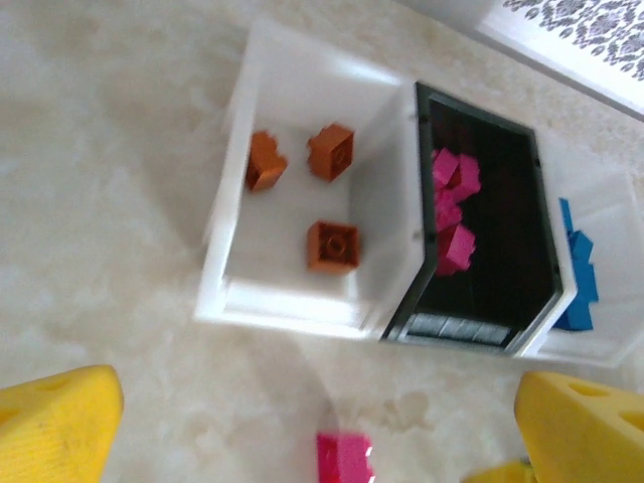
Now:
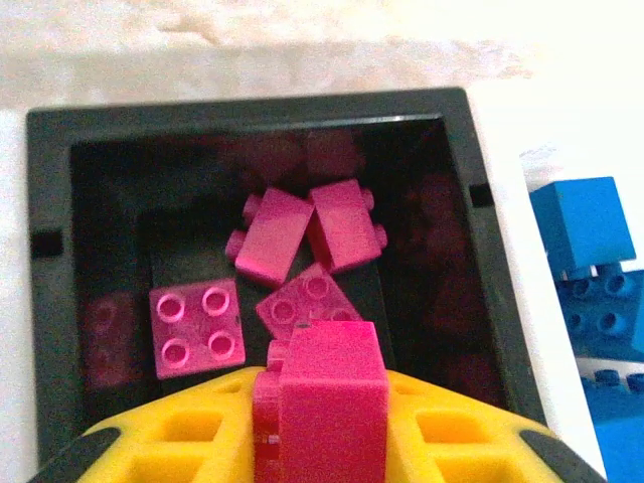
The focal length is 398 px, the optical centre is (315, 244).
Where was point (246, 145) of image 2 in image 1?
[465, 120]
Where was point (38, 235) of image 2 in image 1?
[421, 116]
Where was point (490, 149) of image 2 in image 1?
[540, 150]
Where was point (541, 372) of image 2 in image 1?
[552, 220]
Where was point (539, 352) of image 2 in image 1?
[552, 214]
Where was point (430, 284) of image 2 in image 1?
[505, 199]
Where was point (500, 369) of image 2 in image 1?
[540, 215]
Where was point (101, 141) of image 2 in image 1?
[435, 98]
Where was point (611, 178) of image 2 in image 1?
[566, 199]
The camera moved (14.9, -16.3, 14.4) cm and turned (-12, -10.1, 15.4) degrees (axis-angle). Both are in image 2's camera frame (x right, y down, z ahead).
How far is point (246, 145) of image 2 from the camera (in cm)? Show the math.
Same point in image 1: (465, 120)
Lens distortion: small
With the camera's turn undone = (465, 120) rotated by (12, 10.1, -15.4) degrees = (513, -50)
Shift in x = 513 - 246 = 267 px
Pixels from centre = 513 - 315 = 198 px
Depth = (focal length * move right - pixels from centre * move ahead) / shift = (398 * 14.9 - 198 * 14.4) / 267 = (5930.2 - 2851.2) / 267 = 3079 / 267 = 11.5 cm
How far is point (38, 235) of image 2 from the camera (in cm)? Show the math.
Same point in image 1: (421, 116)
Lens distortion: small
With the camera's turn undone = (421, 116) rotated by (12, 10.1, -15.4) degrees = (458, -34)
Shift in x = 458 - 38 = 420 px
Pixels from centre = 458 - 315 = 143 px
Depth = (focal length * move right - pixels from centre * move ahead) / shift = (398 * 14.9 - 143 * 14.4) / 420 = (5930.2 - 2059.2) / 420 = 3871 / 420 = 9.2 cm
